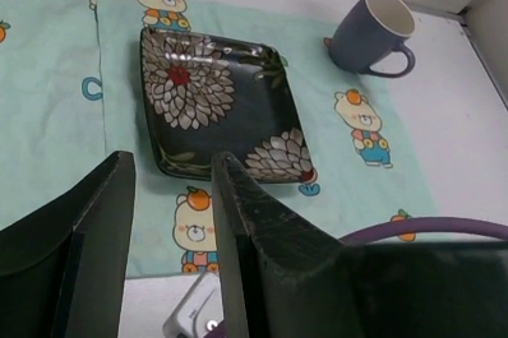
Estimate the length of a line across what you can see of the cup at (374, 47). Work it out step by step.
Real size ≈ 11.1 cm
Endpoints: (355, 71), (408, 6)
Apparent size = √((408 − 355)² + (71 − 6)²) = 84 px
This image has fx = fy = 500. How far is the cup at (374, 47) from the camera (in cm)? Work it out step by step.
Depth = focal length × real size ÷ apparent size = 500 × 11.1 ÷ 84 = 66.1 cm
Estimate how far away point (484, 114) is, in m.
0.805
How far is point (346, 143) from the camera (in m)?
0.636
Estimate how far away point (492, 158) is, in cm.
74.7
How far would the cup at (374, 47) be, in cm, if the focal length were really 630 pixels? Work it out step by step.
Depth = focal length × real size ÷ apparent size = 630 × 11.1 ÷ 84 = 83.2 cm
